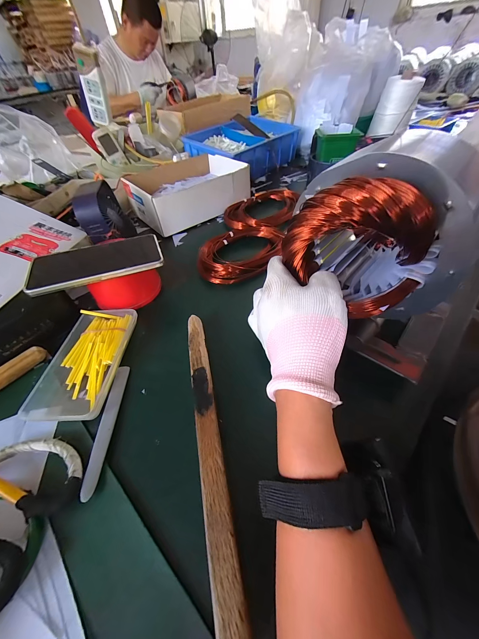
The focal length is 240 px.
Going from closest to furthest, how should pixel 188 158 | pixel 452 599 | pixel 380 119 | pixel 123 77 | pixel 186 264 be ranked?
1. pixel 452 599
2. pixel 186 264
3. pixel 188 158
4. pixel 380 119
5. pixel 123 77

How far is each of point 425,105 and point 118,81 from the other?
1.814 m

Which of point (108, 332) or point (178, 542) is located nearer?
point (178, 542)

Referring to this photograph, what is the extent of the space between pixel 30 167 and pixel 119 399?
82.5 centimetres

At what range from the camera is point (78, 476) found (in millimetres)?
211

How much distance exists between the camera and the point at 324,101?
663 millimetres

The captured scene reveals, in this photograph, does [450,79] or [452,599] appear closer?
[452,599]

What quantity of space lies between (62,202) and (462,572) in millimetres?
918

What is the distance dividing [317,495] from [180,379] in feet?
0.655

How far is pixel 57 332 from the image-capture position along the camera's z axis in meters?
0.330

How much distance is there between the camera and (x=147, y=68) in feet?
5.260

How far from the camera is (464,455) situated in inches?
11.84

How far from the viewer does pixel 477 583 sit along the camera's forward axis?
10.22 inches

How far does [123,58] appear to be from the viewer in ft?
5.002

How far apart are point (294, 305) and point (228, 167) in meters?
0.532

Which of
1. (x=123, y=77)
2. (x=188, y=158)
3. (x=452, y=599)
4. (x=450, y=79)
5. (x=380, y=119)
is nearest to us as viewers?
(x=452, y=599)

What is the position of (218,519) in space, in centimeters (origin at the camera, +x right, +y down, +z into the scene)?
(-1.5, 14.6, 17.6)

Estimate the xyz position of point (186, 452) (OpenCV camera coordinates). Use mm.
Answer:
(-52, 130, 236)

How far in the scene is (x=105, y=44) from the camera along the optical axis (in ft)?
4.811

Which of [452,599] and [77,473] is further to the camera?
[452,599]

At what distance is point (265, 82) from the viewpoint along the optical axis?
822 mm

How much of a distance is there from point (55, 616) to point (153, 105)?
6.951ft

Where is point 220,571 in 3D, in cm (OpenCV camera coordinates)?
(-1.3, 16.6, 15.8)
